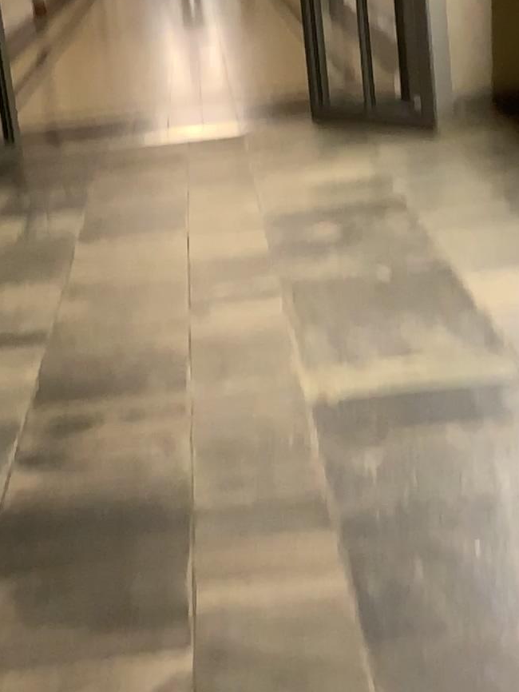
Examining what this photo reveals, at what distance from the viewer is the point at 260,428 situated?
3313mm

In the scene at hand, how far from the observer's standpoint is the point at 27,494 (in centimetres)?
309

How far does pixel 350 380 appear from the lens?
3550 mm

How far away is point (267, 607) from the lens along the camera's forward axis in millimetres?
2552

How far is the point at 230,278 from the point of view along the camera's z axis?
4453mm

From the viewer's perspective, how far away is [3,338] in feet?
13.6

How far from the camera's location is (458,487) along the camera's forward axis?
9.61 ft
